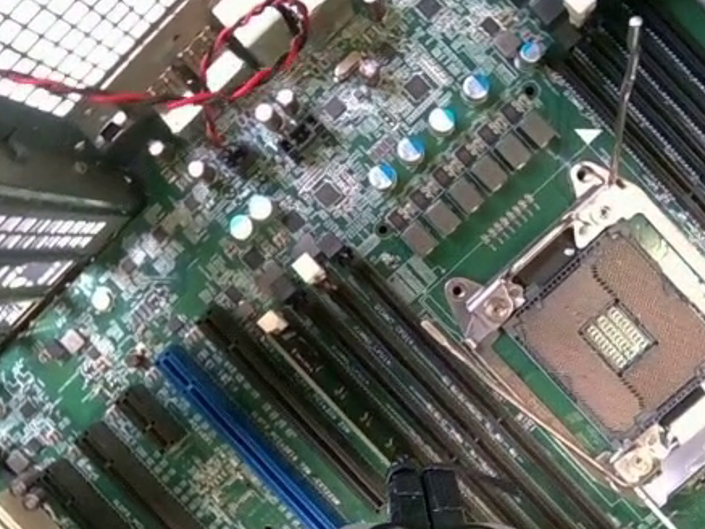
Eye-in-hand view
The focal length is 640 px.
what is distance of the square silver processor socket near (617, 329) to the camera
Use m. 0.206 m
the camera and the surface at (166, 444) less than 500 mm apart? Yes
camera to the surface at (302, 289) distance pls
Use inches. 8.3 in
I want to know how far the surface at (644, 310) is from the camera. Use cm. 20.4 cm
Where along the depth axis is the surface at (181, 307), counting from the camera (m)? 0.223 m
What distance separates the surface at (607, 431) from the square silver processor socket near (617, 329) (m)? 0.034 m
